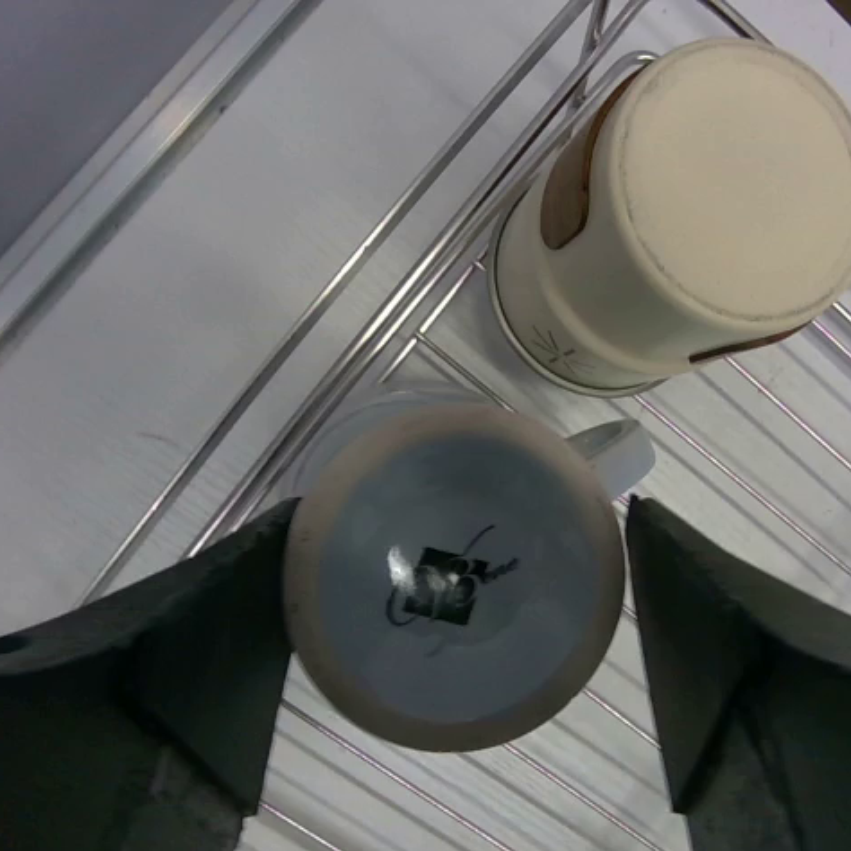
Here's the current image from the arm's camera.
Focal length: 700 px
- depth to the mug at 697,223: 14 centimetres
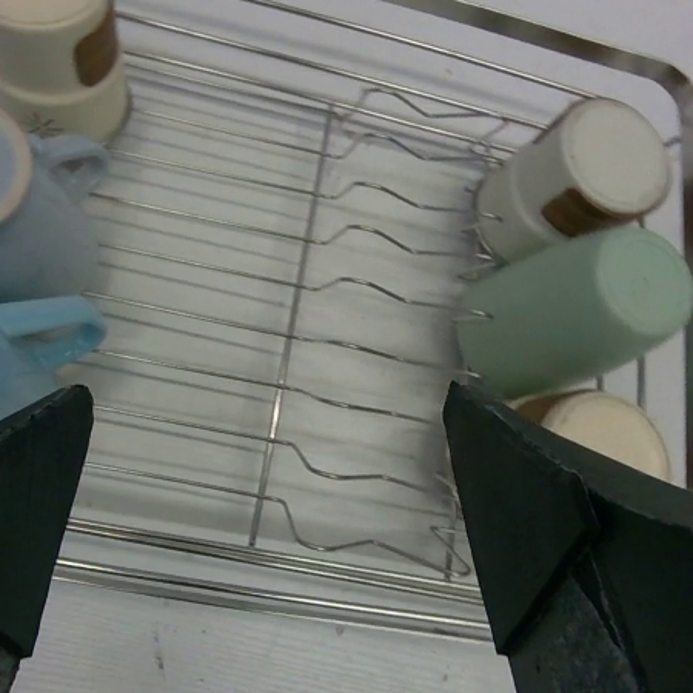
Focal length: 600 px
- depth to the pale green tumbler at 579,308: 27 centimetres
